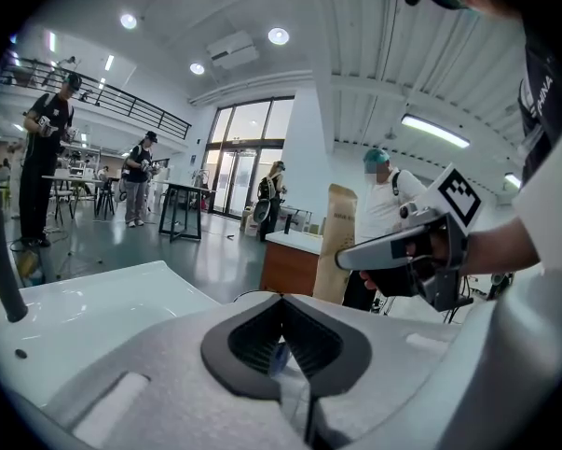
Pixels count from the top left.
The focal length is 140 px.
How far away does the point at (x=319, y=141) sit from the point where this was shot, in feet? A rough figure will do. 11 ft.
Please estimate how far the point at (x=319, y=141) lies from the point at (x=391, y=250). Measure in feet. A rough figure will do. 13 ft.
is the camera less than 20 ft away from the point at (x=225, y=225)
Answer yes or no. Yes.
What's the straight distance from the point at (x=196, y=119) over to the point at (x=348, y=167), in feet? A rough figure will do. 21 ft.
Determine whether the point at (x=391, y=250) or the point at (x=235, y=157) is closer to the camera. The point at (x=391, y=250).
